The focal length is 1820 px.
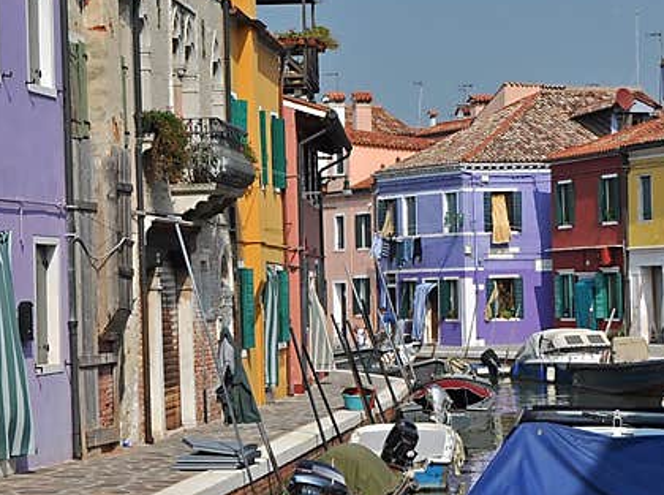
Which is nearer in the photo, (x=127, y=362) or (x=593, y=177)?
(x=127, y=362)

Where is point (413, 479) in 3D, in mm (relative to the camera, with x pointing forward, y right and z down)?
(24046, 1074, 3071)

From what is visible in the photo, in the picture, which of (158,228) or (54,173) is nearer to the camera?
(54,173)

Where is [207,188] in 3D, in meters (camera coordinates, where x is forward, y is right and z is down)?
(25.68, -1.76, -0.83)

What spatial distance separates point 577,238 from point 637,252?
3.51 m

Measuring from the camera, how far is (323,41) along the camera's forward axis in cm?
4055

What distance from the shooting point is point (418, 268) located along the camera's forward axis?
60.9 m

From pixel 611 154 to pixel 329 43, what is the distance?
17307 millimetres

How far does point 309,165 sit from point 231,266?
12.6 metres

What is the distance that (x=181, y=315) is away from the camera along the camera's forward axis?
27.1m

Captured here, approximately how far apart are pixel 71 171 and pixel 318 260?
74.5ft

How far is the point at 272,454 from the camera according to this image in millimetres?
21446

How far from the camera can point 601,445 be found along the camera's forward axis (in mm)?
14624

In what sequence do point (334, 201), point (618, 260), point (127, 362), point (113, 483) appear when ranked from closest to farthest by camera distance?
point (113, 483) < point (127, 362) < point (618, 260) < point (334, 201)

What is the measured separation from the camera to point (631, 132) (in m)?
56.9

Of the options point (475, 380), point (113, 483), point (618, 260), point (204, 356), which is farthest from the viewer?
point (618, 260)

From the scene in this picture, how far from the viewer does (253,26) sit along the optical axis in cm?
3343

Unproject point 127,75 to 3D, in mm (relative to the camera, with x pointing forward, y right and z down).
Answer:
(23532, -2657, -2237)

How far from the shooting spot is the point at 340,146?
45.2 metres

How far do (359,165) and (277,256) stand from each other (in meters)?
35.2

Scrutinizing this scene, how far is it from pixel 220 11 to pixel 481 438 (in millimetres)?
9168

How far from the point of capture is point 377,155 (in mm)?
72751

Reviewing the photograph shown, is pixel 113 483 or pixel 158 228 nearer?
pixel 113 483
